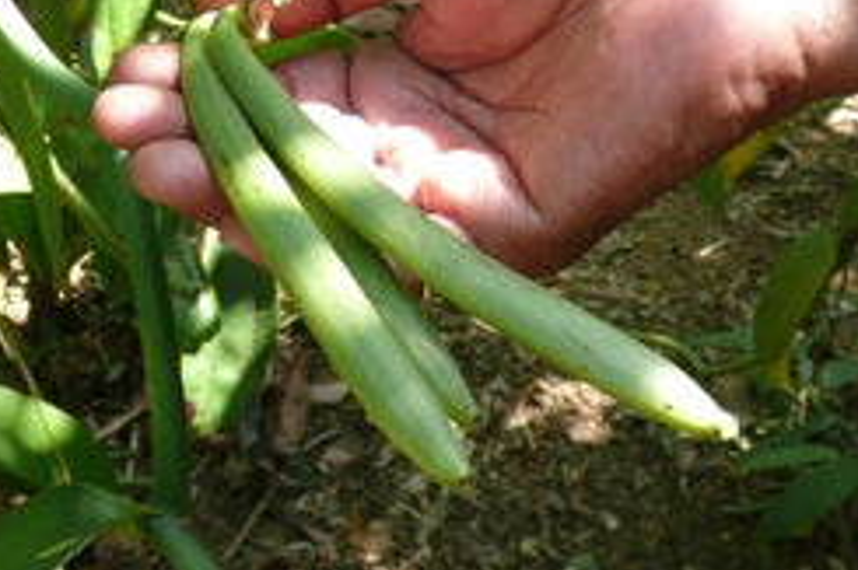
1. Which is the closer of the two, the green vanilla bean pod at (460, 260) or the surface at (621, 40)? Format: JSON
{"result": "green vanilla bean pod at (460, 260)"}
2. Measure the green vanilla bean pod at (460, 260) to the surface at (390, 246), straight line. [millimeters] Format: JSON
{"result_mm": 17}
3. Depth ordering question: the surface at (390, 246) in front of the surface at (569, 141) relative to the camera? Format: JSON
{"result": true}
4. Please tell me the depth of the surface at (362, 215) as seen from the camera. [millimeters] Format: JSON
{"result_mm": 730}
